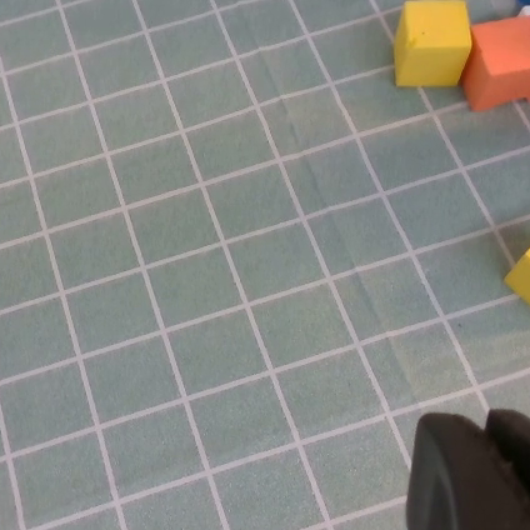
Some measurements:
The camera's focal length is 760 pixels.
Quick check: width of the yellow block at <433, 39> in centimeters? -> 4.4 centimetres
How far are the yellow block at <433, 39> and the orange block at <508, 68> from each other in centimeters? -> 4.4 centimetres
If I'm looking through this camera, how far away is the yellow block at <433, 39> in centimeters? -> 43.8 centimetres
